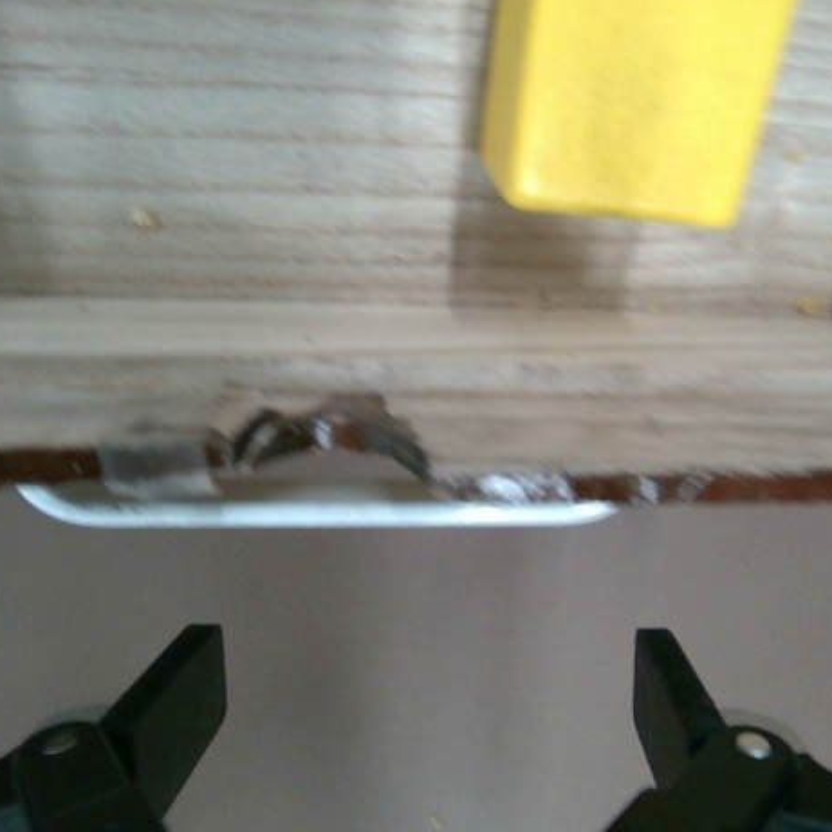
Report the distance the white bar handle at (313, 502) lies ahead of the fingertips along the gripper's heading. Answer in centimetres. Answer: 1.7 centimetres from the fingertips.
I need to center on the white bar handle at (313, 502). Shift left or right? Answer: That's left.
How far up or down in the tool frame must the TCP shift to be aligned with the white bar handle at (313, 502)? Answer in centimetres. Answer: Go 3.6 centimetres up.
